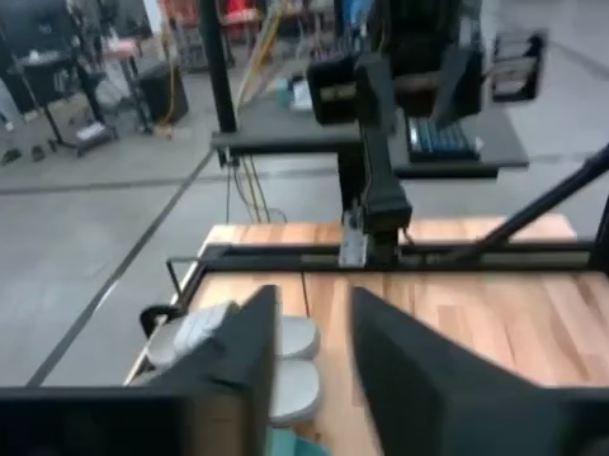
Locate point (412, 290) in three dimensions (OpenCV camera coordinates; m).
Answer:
(0.209, 0.122, 0.817)

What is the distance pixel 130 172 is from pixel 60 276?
145.4 centimetres

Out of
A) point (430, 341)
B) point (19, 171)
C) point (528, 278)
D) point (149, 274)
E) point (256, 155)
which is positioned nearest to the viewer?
point (430, 341)

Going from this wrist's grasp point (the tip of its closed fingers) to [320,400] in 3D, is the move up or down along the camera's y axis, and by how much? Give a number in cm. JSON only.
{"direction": "down", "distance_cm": 19.4}

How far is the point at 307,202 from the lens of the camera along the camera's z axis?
2.803 m

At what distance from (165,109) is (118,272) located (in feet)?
8.815

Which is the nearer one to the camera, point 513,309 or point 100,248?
point 513,309

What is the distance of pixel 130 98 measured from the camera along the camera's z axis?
4.507 m

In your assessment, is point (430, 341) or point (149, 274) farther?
point (149, 274)

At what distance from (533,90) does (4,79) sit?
5.186 m

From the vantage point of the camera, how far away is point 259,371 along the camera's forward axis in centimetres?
7.1

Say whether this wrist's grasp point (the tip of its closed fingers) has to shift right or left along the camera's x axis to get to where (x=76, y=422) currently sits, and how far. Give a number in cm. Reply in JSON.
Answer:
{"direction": "left", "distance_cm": 2.2}

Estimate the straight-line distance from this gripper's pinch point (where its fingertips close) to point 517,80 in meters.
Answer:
0.326

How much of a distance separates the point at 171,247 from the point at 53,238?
0.997 meters

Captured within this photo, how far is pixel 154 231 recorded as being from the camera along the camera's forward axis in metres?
2.760

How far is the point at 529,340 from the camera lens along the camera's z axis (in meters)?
0.708

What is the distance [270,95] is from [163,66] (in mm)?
3713

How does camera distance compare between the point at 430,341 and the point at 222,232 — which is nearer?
the point at 430,341

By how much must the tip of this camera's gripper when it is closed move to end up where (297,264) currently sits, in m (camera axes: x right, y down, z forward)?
(-0.018, 0.051, 0.703)

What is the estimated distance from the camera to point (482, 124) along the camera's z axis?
113.2 centimetres

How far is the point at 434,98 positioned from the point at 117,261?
251.2 cm

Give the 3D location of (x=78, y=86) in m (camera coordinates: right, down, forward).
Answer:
(-2.510, -1.568, 4.368)

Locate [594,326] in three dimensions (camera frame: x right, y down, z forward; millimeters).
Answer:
(486, 166, 720)

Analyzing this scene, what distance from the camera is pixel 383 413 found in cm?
8.2

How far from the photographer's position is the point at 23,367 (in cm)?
185.7

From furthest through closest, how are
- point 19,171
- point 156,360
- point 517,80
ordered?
point 19,171, point 156,360, point 517,80

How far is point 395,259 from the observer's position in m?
0.815
